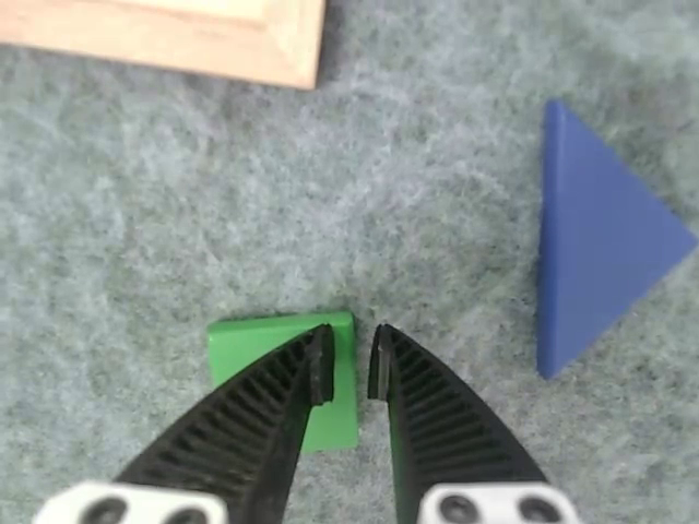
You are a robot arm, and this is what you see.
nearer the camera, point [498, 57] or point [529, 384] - point [498, 57]
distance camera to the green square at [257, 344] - 12.0 cm
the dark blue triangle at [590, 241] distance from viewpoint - 11.4 cm
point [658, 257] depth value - 11.5 cm
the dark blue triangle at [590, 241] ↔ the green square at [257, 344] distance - 8.2 cm
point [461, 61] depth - 11.0 cm
